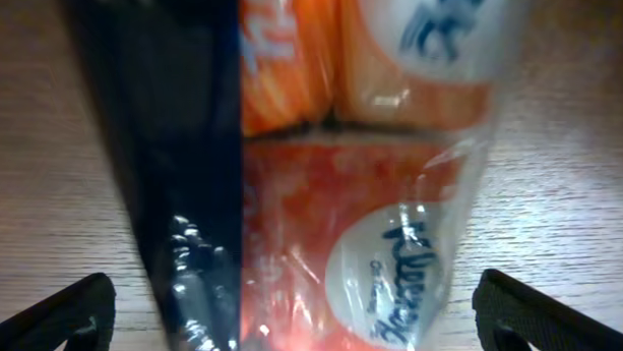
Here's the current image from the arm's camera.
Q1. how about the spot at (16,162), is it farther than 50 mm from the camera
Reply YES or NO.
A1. YES

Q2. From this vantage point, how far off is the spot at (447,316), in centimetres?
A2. 15.2 cm

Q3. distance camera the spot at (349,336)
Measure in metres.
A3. 0.068 m

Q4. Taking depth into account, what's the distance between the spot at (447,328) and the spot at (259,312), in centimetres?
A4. 12.5 cm

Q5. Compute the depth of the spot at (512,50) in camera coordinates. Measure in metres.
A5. 0.101 m

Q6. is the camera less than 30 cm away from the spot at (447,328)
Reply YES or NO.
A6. YES

